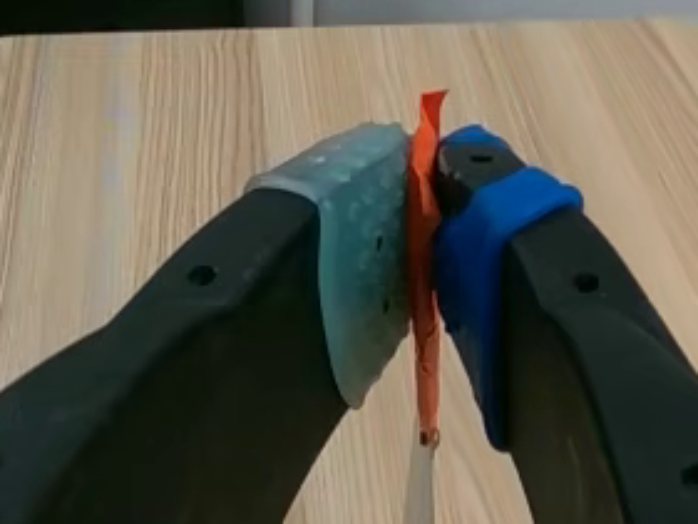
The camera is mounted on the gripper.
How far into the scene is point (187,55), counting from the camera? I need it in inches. 27.5 in
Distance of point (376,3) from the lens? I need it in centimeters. 128.6 cm
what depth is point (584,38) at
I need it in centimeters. 73.4 cm
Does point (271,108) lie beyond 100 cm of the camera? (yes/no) No
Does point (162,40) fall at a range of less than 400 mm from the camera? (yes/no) No
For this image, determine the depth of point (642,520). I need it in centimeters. 6.0 cm
